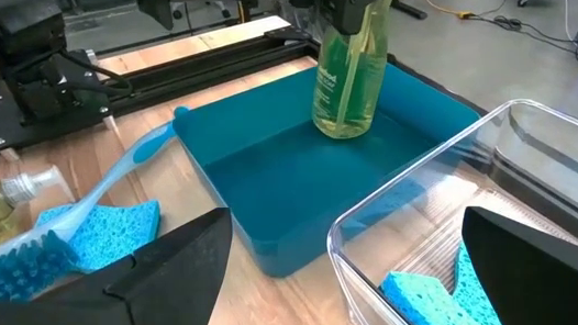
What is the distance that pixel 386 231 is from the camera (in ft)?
1.05

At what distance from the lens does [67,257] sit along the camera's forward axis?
28.8 centimetres

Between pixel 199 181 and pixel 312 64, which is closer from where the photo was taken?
pixel 199 181

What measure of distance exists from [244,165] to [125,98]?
0.672 feet

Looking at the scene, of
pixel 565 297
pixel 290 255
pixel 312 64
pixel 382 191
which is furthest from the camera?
pixel 312 64

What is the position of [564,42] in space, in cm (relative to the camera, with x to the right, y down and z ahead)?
(210.9, -92.4, 251.7)

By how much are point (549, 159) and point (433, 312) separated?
0.673 feet

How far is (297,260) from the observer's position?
283 millimetres

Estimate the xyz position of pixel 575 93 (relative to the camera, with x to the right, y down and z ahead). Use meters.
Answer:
(1.755, -0.422, 2.012)

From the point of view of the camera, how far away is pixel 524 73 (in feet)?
7.26

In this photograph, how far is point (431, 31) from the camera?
2.74 metres

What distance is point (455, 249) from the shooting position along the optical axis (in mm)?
301

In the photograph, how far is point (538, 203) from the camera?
1.062ft

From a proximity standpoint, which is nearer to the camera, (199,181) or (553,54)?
(199,181)

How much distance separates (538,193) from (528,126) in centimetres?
7.1

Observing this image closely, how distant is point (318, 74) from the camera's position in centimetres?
37.9

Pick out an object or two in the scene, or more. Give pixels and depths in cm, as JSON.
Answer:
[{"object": "blue sponge", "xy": [434, 297], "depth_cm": 22.8}]

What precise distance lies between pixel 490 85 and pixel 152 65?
2.17 m
